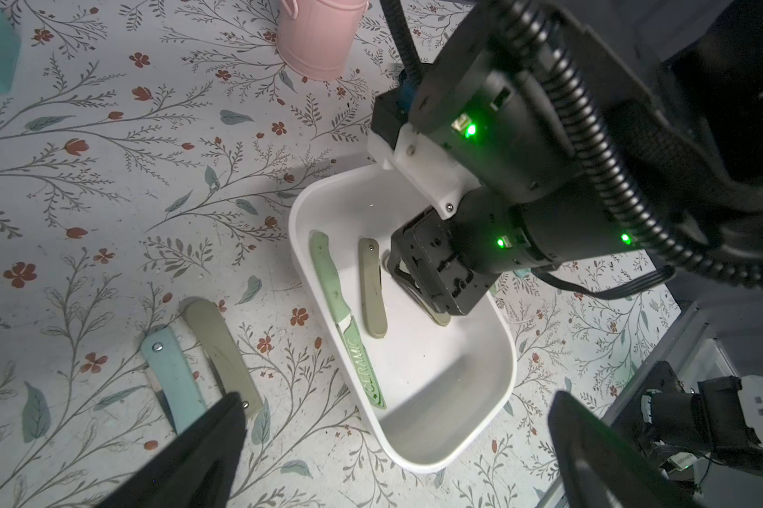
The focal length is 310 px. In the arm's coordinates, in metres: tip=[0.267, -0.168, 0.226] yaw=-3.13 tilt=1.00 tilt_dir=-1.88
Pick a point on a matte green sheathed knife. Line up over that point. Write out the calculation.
Matte green sheathed knife: pixel (326, 270)
Where the gripper would land: (288, 400)
Offset right in the image ≈ 0.021 m
Offset up in the image ≈ 0.112 m
Image right, in the arm's axes = (cos(yaw), sin(yaw)) = (cos(-3.13), sin(-3.13)) = (-1.000, -0.012)
Image up, in the arm's axes = (-sin(yaw), cos(yaw)) = (0.012, -1.000)
Move = offset right × image right + offset up × image up = 0.021 × (-1.000, -0.012) + 0.112 × (0.012, -1.000) = (-0.020, -0.112) m
Goal = tip + move = (0.267, -0.168) + (-0.020, -0.112) = (0.247, -0.280) m
Distance to move = √((-0.020)² + (-0.112)²) = 0.114 m
Already lined up (within 0.02 m)? 0.114 ≥ 0.02, so no
